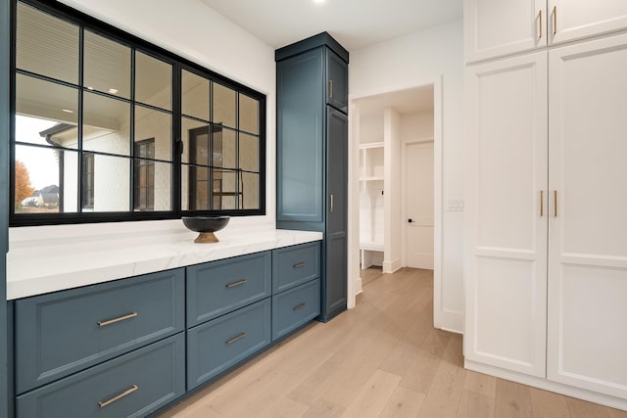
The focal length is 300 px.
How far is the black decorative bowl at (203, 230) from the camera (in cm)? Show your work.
Opposite edges: (181, 219), (229, 219)
True size ≈ 33.5 cm
Size in the image = 229 − 181 = 48 px
Distance from the camera = focal length × true size / size in the image = 300 × 33.5 / 48 = 209.4 cm
